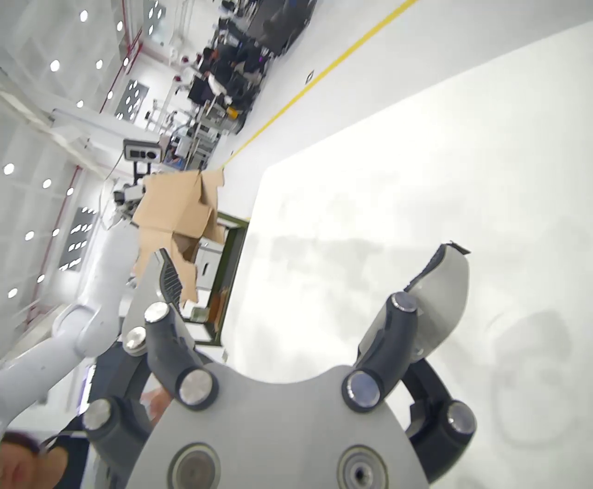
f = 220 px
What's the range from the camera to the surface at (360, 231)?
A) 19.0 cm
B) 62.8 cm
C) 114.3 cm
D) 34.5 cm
D

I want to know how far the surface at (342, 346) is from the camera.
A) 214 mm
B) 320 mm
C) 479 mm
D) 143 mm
B

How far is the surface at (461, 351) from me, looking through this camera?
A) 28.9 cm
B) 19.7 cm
B

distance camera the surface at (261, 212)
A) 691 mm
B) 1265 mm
A

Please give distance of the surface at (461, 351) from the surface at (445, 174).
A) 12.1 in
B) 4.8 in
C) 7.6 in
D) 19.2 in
C

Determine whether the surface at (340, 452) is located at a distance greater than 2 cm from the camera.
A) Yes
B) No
A

